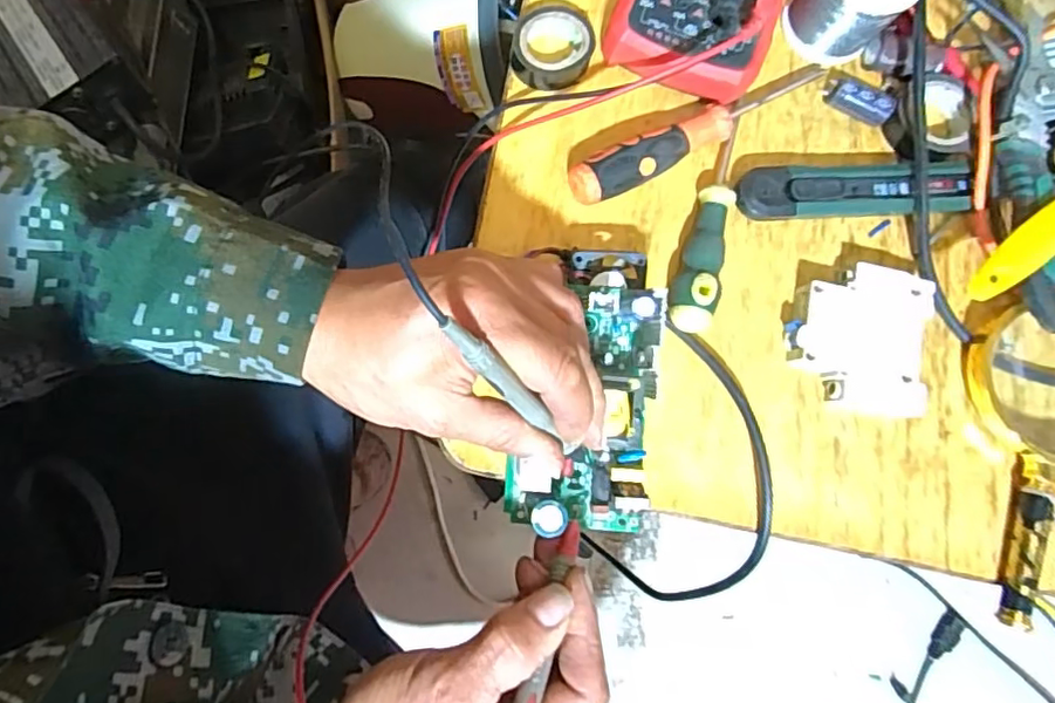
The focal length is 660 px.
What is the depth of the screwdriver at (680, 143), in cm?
37.8
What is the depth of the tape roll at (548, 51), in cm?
39.2
